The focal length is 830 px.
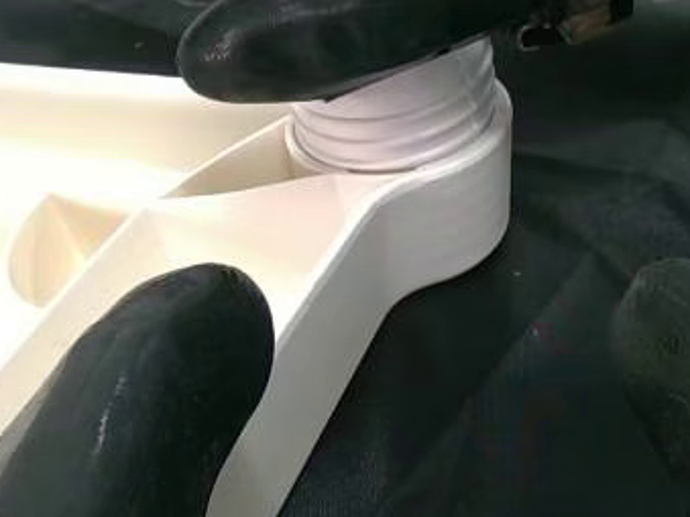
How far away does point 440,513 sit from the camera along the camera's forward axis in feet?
0.501

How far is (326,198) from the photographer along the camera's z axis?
0.186 meters

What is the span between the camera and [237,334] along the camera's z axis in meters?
0.092

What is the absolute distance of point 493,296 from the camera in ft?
0.628

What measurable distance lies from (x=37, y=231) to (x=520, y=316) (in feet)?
0.383

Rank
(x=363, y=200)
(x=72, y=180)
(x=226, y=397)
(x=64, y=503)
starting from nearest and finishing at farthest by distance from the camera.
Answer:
1. (x=64, y=503)
2. (x=226, y=397)
3. (x=363, y=200)
4. (x=72, y=180)

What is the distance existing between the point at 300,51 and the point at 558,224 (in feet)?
0.281

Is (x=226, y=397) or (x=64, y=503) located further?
(x=226, y=397)

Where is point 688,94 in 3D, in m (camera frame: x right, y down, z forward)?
(0.097, -0.046, 0.229)

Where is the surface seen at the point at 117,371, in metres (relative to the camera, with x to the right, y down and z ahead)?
(-0.019, 0.010, 0.071)

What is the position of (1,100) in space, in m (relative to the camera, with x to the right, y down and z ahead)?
(-0.102, -0.047, 0.249)

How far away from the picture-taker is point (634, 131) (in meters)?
0.223

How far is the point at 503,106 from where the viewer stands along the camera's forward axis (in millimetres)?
197

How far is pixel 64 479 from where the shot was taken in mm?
61

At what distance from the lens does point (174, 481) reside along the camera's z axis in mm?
71

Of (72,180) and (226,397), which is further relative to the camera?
(72,180)

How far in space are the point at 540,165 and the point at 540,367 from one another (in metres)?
0.068

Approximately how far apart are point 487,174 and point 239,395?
0.377 feet

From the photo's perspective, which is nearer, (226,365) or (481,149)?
(226,365)

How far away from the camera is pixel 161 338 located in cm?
7.8

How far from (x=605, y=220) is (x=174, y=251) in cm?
10.3

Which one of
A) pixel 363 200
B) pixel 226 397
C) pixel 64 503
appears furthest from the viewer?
pixel 363 200
